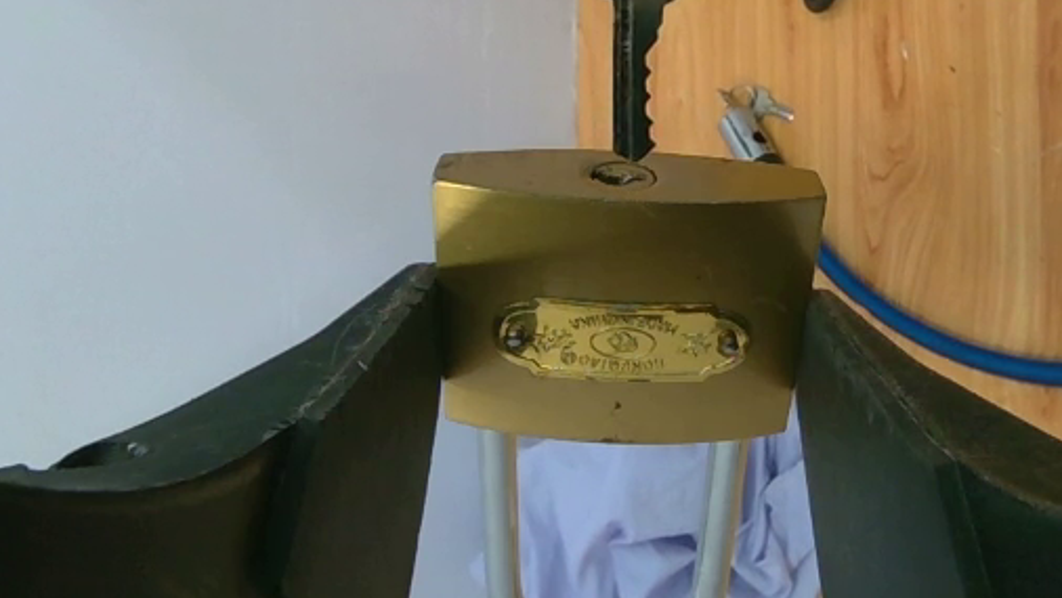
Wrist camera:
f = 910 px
> What's the biggest dimension of the unreadable nameplate at (x=578, y=340)? [cm]
3.7 cm.
> Camera distance of the padlock at (x=628, y=269)? [cm]
13.0 cm.
> What's the camera's distance to the unreadable nameplate at (x=578, y=340)? [cm]
13.4 cm.
